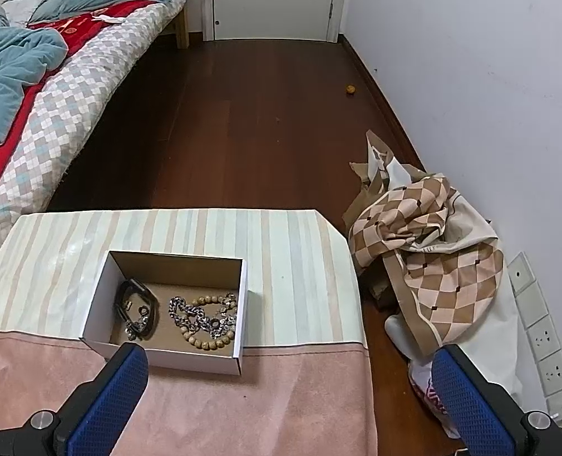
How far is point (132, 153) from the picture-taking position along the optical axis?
4.252 ft

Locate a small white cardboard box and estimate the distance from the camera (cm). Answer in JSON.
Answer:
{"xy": [164, 355], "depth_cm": 32.3}

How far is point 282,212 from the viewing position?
0.53 metres

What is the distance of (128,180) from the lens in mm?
1198

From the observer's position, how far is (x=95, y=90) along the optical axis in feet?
2.62

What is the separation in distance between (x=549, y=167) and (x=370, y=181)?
19.79 inches

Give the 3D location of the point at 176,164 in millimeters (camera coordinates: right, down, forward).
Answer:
(-401, -244, 1260)

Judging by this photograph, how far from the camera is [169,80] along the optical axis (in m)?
1.70

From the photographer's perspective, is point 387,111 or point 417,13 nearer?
point 417,13

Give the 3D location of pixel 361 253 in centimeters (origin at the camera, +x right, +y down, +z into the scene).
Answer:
(18.9, 5.9, 79.4)

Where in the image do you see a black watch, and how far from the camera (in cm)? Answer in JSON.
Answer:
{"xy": [136, 303], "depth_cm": 42.0}

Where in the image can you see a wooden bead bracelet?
(211, 321)

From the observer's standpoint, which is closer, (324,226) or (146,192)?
(324,226)

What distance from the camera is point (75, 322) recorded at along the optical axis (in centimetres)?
39.3

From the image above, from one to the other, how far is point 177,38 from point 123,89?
617mm

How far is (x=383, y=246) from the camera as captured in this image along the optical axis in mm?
737

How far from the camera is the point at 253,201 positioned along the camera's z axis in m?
1.17

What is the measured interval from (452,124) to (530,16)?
1.593 ft

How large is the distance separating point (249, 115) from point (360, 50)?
0.90m

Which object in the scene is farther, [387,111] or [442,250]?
[387,111]
